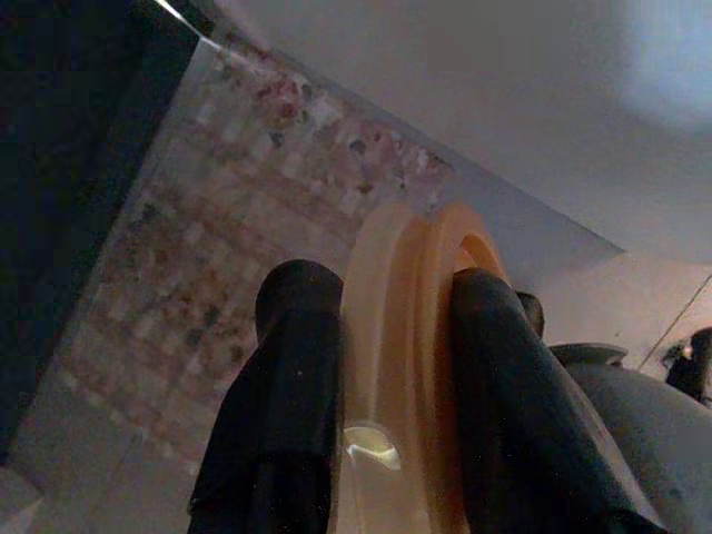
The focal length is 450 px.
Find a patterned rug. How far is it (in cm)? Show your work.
Pixel: (273, 171)
Edges: (143, 434), (343, 100)
Apparent span = √((343 - 143)² + (434 - 100)²) = 389 px
True span ≈ 63.7 cm
Distance = focal length · true span / apparent span = 450 · 63.7 / 389 = 73.7 cm
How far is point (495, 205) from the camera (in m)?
0.630
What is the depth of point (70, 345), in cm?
75.7
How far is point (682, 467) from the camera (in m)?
0.152
